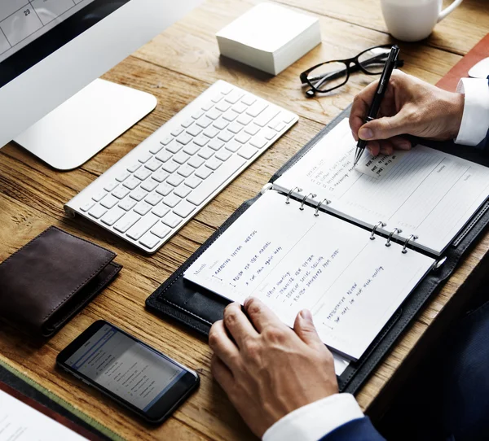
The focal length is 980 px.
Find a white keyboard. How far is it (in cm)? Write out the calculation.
Position in the image: (182, 165)
Edge pixels: (99, 224), (271, 103)
Apparent span = sqrt((271 - 99)^2 + (224 - 103)^2) = 210 px
Physical span ≈ 21.6 cm
Depth = focal length * physical span / apparent span = 980 * 21.6 / 210 = 100.8 cm
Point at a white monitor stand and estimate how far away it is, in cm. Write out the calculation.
Position in the image: (85, 124)
Edge pixels: (30, 151), (151, 94)
Apparent span = sqrt((151 - 30)^2 + (151 - 94)^2) = 134 px
Physical span ≈ 14.6 cm
Depth = focal length * physical span / apparent span = 980 * 14.6 / 134 = 106.8 cm
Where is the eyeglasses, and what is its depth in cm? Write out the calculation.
Position in the image: (345, 68)
Edge pixels: (302, 85), (401, 59)
Apparent span = sqrt((401 - 302)^2 + (85 - 59)^2) = 102 px
Physical span ≈ 11.3 cm
Depth = focal length * physical span / apparent span = 980 * 11.3 / 102 = 108.6 cm
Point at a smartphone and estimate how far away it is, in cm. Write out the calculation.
Position in the image: (128, 370)
Edge pixels: (69, 344), (185, 398)
Apparent span = sqrt((185 - 69)^2 + (398 - 344)^2) = 128 px
Physical span ≈ 11.0 cm
Depth = focal length * physical span / apparent span = 980 * 11.0 / 128 = 84.2 cm
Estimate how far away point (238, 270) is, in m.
0.885
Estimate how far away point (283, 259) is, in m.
0.884
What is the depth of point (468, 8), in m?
1.142
